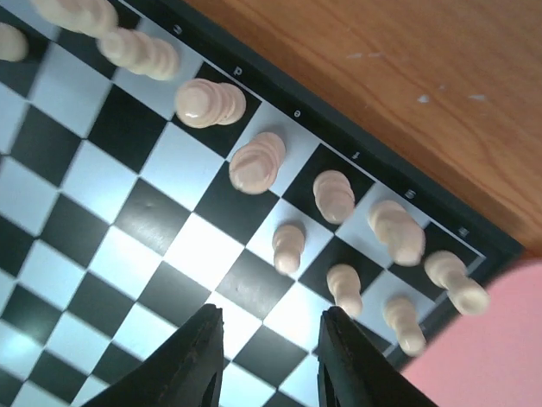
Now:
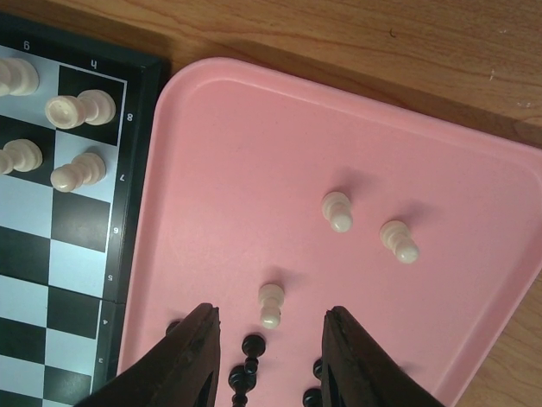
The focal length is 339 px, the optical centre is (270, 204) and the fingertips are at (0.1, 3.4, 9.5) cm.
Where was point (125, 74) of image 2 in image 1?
[487, 251]
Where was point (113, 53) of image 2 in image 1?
[486, 229]
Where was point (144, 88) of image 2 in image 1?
[497, 268]
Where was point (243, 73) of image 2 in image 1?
out of view
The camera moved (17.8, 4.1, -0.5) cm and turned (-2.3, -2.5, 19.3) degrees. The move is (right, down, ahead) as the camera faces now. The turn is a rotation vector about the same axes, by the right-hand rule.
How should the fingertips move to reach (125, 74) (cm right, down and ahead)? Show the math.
In image 1: (487, 251)
Lens distortion: small
Corrected for the turn = (487, 251) rotated by (2.3, 2.5, -19.3) degrees = (509, 160)
Shift in x = 509 - 125 = 384 px
Pixels from centre = 509 - 270 = 239 px
Depth = (focal length * move right - pixels from centre * move ahead) / shift = (339 * 17.8 - 239 * (-0.5)) / 384 = (6034.2 - (-119.5)) / 384 = 6153.7 / 384 = 16.0 cm
Right of the camera = (x - centre x) * depth / focal length = (125 - 270) * 16.0 / 339 = -6.8 cm
Down from the camera = (y - centre y) * depth / focal length = (74 - 204) * 16.0 / 339 = -6.1 cm
From the fingertips = (right, down, depth) - fingertips = (-6.8, -6.1, 16.0) - (0.1, 3.4, 9.5) = (-6.9, -9.5, 6.5) cm
Between the fingers? no
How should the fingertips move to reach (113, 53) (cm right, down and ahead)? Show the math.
In image 1: (486, 229)
Lens distortion: small
Corrected for the turn = (486, 229) rotated by (2.3, 2.5, -19.3) degrees = (501, 139)
Shift in x = 501 - 113 = 388 px
Pixels from centre = 501 - 270 = 231 px
Depth = (focal length * move right - pixels from centre * move ahead) / shift = (339 * 17.8 - 231 * (-0.5)) / 388 = (6034.2 - (-115.5)) / 388 = 6149.7 / 388 = 15.8 cm
Right of the camera: about -7.5 cm
Down from the camera: about -7.2 cm
From the fingertips = (right, down, depth) - fingertips = (-7.5, -7.2, 15.8) - (0.1, 3.4, 9.5) = (-7.6, -10.6, 6.3) cm
Between the fingers? no
